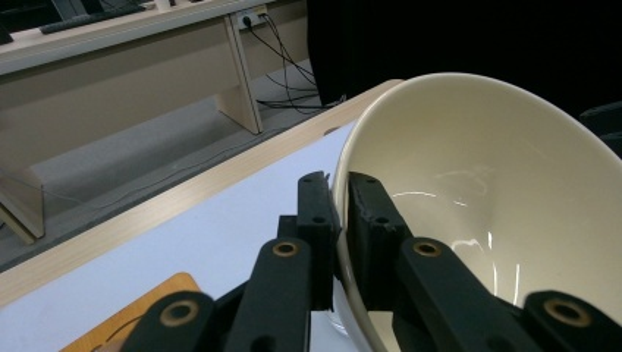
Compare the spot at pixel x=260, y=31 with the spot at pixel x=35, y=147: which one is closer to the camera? The spot at pixel x=35, y=147.
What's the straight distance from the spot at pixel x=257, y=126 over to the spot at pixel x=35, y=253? ~1.22 m.
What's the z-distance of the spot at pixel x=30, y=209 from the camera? ~1.49 m.
